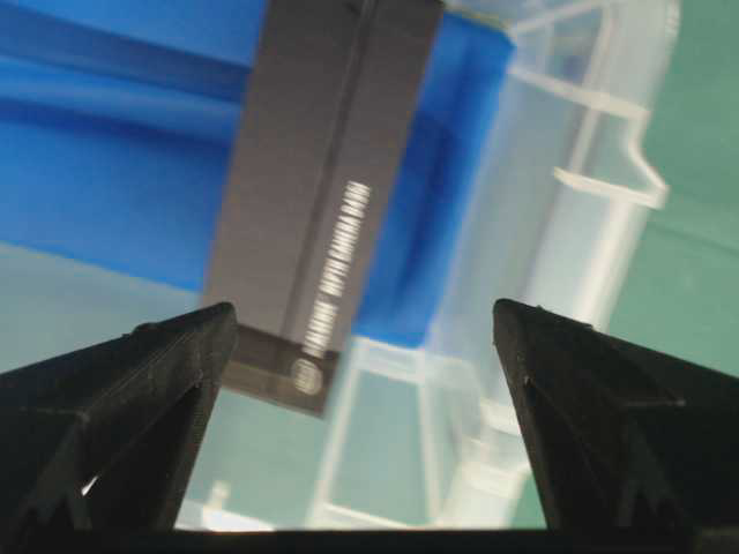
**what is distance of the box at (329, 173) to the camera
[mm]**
The camera is separated from the box at (329, 173) by 235 millimetres.

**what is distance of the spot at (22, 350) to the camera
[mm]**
The camera is separated from the spot at (22, 350) by 397 millimetres.

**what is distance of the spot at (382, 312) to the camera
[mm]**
The camera is separated from the spot at (382, 312) by 347 millimetres.

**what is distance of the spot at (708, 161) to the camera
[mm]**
The camera is separated from the spot at (708, 161) by 342 millimetres.

